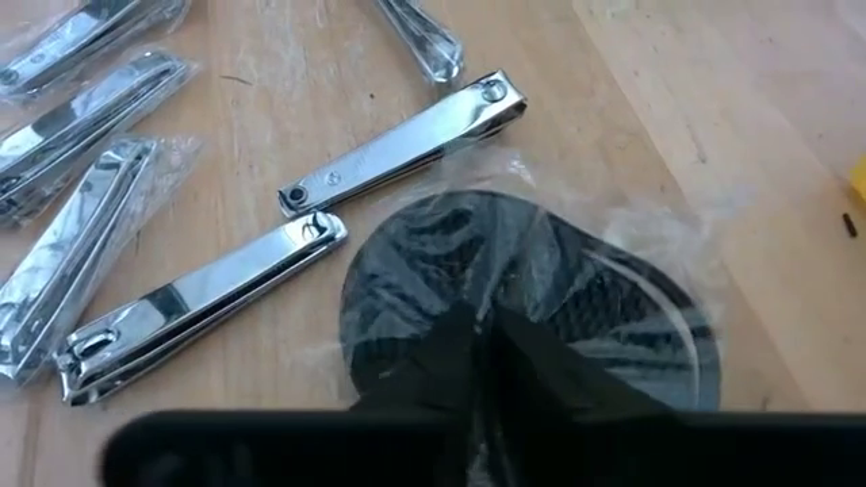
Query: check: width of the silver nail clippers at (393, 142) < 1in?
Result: yes
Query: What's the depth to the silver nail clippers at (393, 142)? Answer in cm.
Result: 12.1cm
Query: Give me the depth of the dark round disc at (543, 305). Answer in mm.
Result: 105mm
